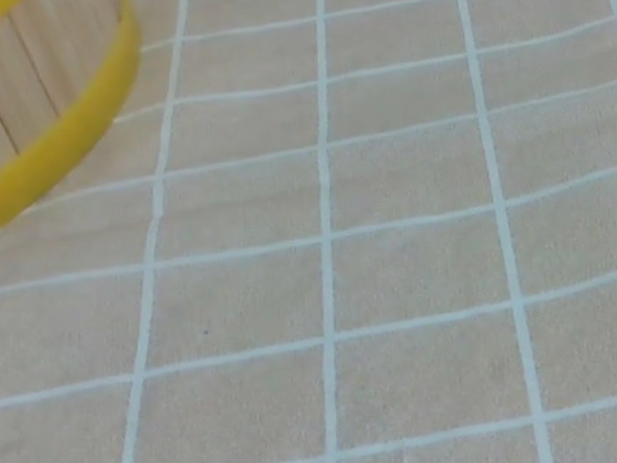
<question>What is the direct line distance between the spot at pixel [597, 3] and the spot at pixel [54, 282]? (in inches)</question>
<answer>Approx. 7.6 in.</answer>
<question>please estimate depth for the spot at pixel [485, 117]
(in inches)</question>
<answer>Approx. 15.3 in.</answer>
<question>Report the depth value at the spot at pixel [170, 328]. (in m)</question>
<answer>Approx. 0.349 m.</answer>
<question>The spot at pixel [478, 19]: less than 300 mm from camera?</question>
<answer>No.</answer>
